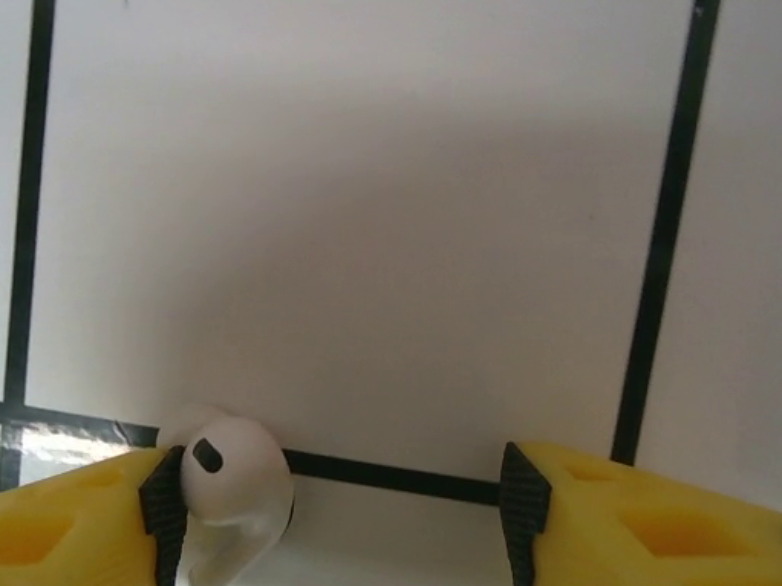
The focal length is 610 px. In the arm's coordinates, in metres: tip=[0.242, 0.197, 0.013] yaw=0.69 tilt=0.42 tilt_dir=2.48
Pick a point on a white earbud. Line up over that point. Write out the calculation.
White earbud: at (230, 484)
Spot straight below the gripper: (344, 464)
Gap right in the picture ≈ -0.016 m
Gap up in the picture ≈ 0.001 m
Picture right, in the arm's axes = (cos(yaw), sin(yaw)) = (cos(0.69), sin(0.69)) = (0.771, 0.637)
Picture up, in the arm's axes = (-sin(yaw), cos(yaw)) = (-0.637, 0.771)
Move = gap right · picture right + gap up · picture up = -0.016 · (0.771, 0.637) + 0.001 · (-0.637, 0.771) = (-0.013, -0.009) m
Goal = tip + move = (0.242, 0.197) + (-0.013, -0.009) = (0.229, 0.188) m
Length of the move = √((-0.013)² + (-0.009)²) = 0.016 m
Lined up before the move (within 0.02 m)? 0.016 < 0.02, so yes
